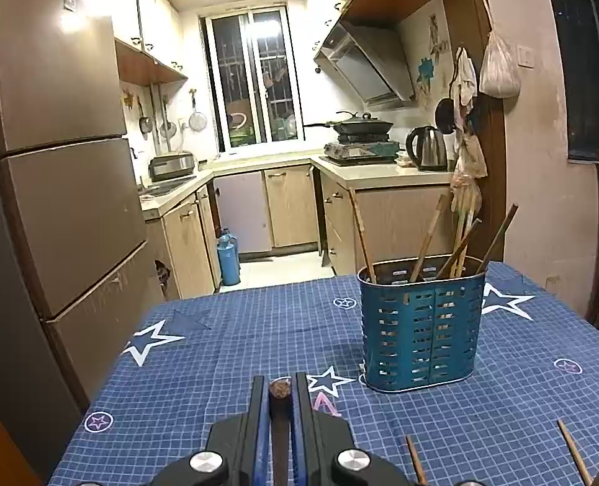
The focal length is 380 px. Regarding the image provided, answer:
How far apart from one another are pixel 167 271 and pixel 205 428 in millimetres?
1318

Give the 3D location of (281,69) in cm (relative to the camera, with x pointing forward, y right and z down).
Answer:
(325.1, -14.6, -160.3)

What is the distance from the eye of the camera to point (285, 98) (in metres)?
3.34

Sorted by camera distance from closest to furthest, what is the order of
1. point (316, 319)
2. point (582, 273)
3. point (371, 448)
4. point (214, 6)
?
point (371, 448)
point (316, 319)
point (582, 273)
point (214, 6)

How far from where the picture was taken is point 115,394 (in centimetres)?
46.3

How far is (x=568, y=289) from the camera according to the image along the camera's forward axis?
1.47 meters

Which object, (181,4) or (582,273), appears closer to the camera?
(582,273)

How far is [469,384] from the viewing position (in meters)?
0.41

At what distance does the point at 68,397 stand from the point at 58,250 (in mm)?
334

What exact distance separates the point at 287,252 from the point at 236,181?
28.66 inches

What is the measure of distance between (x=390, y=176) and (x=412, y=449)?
4.448ft

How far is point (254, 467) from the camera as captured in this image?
0.07m

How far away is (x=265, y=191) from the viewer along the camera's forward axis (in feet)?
9.76

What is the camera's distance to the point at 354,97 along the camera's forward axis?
312.9cm

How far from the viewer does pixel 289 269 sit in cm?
285.0

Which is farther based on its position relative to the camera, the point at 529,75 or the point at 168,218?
the point at 168,218

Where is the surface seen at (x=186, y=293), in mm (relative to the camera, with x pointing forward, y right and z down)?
(1790, -549, 239)

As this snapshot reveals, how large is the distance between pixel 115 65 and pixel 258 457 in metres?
1.24

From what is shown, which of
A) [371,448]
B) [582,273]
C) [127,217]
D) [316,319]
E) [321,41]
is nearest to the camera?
[371,448]

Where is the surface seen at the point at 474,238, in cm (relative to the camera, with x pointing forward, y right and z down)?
(153.4, 75.7, -3.9)

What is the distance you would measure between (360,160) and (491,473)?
1.96 meters

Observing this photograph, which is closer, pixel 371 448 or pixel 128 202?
pixel 371 448

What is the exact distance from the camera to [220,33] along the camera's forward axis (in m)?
3.07
